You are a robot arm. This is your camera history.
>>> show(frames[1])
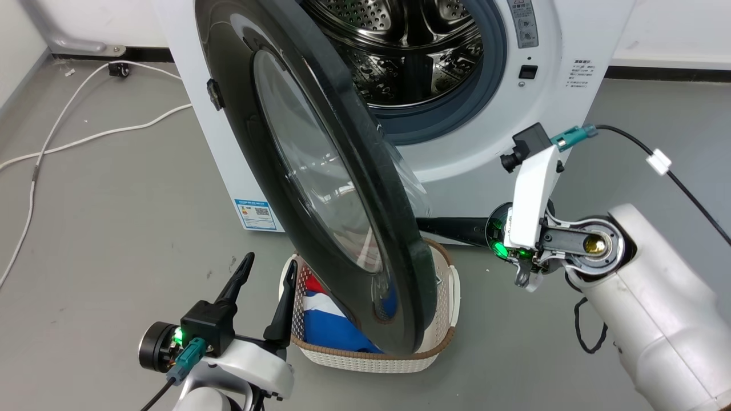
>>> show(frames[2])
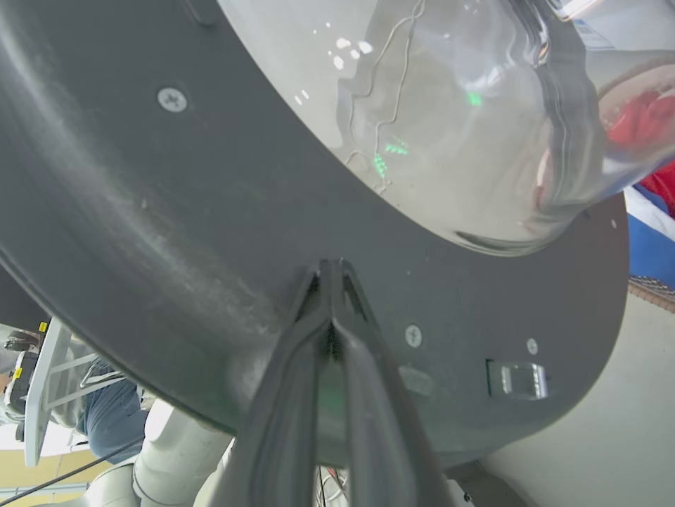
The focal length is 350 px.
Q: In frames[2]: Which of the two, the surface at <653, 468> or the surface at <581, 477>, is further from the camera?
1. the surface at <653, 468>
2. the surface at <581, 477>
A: 2.
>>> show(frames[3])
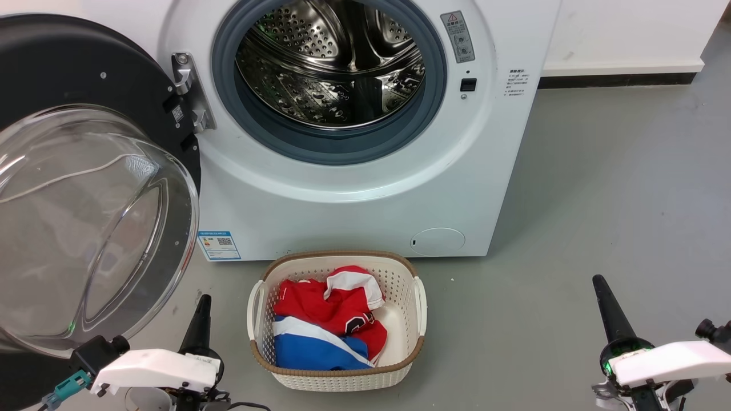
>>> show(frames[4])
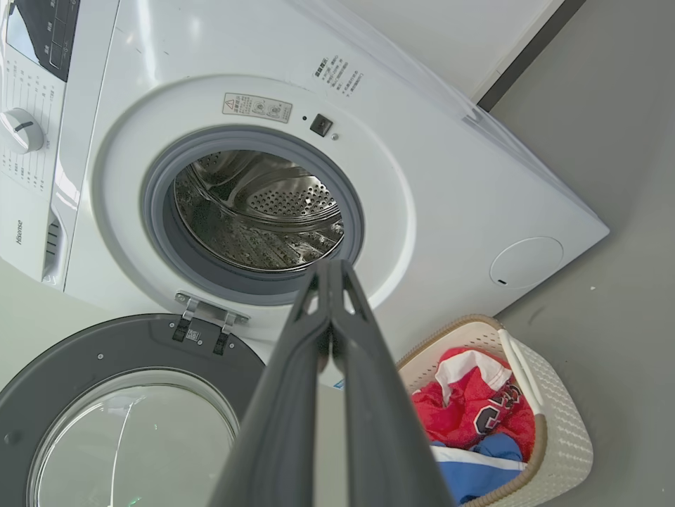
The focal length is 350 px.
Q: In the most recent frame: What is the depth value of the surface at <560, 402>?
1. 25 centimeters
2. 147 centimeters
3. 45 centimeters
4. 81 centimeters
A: 3.
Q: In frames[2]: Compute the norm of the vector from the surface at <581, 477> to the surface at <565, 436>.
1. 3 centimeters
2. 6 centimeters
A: 2.
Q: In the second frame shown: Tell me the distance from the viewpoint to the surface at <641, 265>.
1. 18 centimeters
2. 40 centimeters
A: 2.
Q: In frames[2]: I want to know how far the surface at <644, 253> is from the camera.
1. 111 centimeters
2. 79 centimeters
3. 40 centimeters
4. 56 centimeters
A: 3.
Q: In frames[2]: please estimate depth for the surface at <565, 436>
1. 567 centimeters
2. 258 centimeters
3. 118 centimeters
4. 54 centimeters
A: 4.
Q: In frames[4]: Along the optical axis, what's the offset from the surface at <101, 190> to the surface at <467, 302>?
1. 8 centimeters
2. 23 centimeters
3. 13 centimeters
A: 3.
